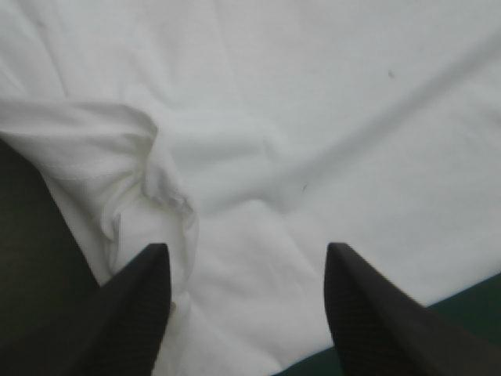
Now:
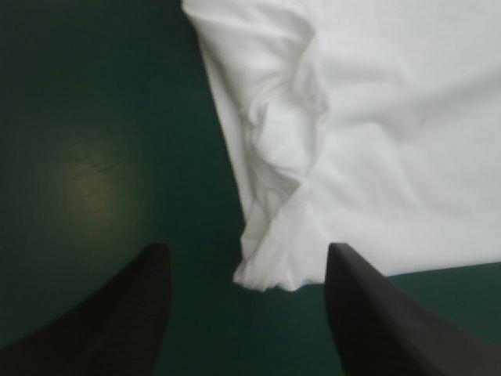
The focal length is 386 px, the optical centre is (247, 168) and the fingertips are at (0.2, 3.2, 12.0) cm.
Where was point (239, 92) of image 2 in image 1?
[84, 203]
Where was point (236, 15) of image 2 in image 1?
[58, 122]
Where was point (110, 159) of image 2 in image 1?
out of view
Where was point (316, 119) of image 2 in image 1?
[182, 223]
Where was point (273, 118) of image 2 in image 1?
[130, 230]
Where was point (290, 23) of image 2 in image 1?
[127, 116]
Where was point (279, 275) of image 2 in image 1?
out of view
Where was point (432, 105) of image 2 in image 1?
[312, 169]
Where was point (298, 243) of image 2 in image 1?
[189, 365]
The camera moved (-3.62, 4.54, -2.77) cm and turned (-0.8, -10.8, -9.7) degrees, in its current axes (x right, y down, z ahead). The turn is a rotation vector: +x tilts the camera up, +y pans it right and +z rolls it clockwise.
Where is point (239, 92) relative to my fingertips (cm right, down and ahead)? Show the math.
Same point in image 1: (84, 203)
Lens distortion: small
Without the rotation = (84, 203) rotated by (0.8, 10.8, 9.7) degrees = (161, 175)
Disparity in y = 175 − 92 = 83 px
Pixels from centre = 175 − 168 = 7 px
Depth = (focal length × move down − pixels from centre × move ahead) ÷ disparity = (386 × 4.54 − 7 × (-2.77)) ÷ 83 = (1752.44 − (-19.39)) ÷ 83 = 1771.83 ÷ 83 = 21.3 cm
Right of the camera = (x − centre x) × depth ÷ focal length = (239 − 247) × 21.3 ÷ 386 = -0.4 cm
Down from the camera = (y − centre y) × depth ÷ focal length = (92 − 168) × 21.3 ÷ 386 = -4.2 cm
Offset = (right, down, depth) − fingertips = (-0.4, -4.2, 21.3) − (0.2, 3.2, 12.0) = (-0.6, -7.4, 9.3) cm
Is that point where the fingertips would close? no
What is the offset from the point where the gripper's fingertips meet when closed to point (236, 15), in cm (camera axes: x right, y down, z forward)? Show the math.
Same point in image 1: (58, 122)
Lens distortion: small
Without the rotation = (58, 122) rotated by (0.8, 10.8, 9.7) degrees = (151, 97)
Disparity in x = 151 − 236 = -85 px
Pixels from centre = 151 − 247 = -96 px
Depth = (focal length × move right − pixels from centre × move ahead) ÷ disparity = (386 × (-3.62) − (-96) × (-2.77)) ÷ (-85) = (-1397.32 − 265.92) ÷ (-85) = -1663.24 ÷ (-85) = 19.6 cm
Right of the camera = (x − centre x) × depth ÷ focal length = (236 − 247) × 19.6 ÷ 386 = -0.6 cm
Down from the camera = (y − centre y) × depth ÷ focal length = (15 − 168) × 19.6 ÷ 386 = -7.8 cm
Offset = (right, down, depth) − fingertips = (-0.6, -7.8, 19.6) − (0.2, 3.2, 12.0) = (-0.8, -11.0, 7.6) cm
Is that point where the fingertips would close? no
